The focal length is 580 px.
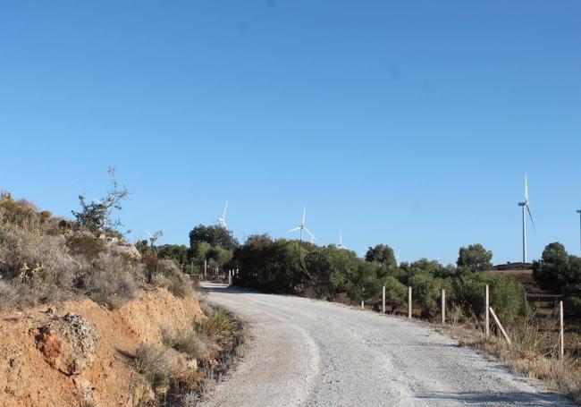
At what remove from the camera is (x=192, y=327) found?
18516 millimetres

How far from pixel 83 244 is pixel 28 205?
309 inches

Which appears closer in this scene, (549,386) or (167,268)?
(549,386)

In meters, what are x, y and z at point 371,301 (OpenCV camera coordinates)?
(5.28, 6.35, 38.12)

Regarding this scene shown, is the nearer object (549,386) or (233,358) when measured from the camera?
(549,386)

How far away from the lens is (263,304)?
102 feet

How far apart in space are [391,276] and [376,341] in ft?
80.3

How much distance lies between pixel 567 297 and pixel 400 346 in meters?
31.3

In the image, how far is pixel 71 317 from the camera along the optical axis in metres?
10.9

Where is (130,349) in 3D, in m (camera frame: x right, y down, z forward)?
(-3.59, 3.26, 13.09)

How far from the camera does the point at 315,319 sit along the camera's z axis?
23.4 meters

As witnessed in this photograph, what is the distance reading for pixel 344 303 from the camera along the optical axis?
35.4m

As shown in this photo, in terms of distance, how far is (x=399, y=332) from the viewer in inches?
779

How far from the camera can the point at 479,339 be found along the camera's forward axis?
1727 cm

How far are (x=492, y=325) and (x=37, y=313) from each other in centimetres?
1956

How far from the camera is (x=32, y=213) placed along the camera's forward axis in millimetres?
17797

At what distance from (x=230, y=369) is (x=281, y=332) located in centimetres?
646

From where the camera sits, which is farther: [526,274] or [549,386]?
[526,274]

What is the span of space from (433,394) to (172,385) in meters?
5.52

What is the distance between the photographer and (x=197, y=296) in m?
24.2

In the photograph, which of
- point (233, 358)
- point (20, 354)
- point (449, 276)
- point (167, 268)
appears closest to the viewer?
point (20, 354)

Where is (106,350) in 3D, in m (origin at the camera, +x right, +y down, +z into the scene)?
(-3.78, 3.02, 12.02)

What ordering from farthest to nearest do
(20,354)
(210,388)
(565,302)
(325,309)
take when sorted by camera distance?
(565,302) > (325,309) > (210,388) > (20,354)
